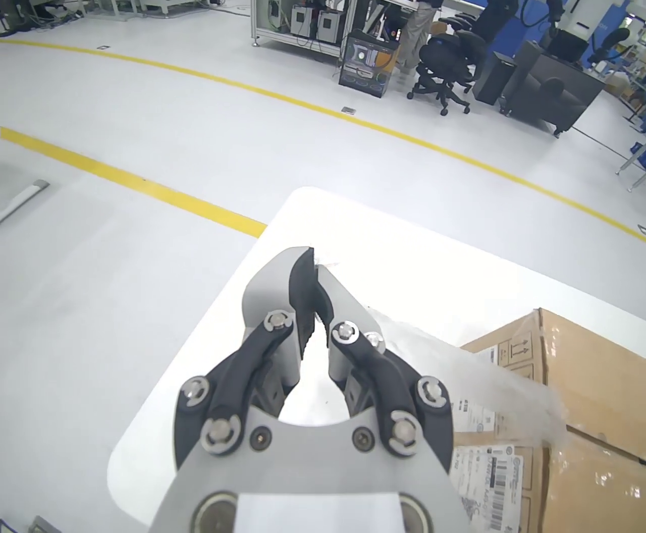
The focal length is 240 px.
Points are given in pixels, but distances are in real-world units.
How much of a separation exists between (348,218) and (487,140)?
2.502m

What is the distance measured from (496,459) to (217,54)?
3369 millimetres

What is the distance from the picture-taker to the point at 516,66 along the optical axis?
7.792 ft

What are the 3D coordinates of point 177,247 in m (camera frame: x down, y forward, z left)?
(-0.097, 1.107, 0.632)

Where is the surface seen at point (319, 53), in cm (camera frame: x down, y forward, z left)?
(-248.4, 266.8, -6.6)

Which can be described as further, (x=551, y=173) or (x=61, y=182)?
(x=551, y=173)

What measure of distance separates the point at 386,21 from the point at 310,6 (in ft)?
2.592

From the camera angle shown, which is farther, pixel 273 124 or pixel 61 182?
pixel 273 124

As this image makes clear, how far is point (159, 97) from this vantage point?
176.5cm

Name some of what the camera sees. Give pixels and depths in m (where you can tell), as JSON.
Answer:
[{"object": "clear tape strip", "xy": [479, 368]}, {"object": "bare table", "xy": [404, 253], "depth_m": 0.476}, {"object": "box", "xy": [580, 364]}]

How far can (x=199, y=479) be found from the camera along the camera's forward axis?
50 millimetres

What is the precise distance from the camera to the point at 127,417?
29.24 inches

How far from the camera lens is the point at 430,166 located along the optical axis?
5.755 feet

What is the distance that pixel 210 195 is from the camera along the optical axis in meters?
1.305

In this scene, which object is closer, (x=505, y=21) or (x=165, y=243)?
(x=165, y=243)

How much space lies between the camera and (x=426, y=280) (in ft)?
1.469

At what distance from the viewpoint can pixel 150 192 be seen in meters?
1.258

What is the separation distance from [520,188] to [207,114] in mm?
2456
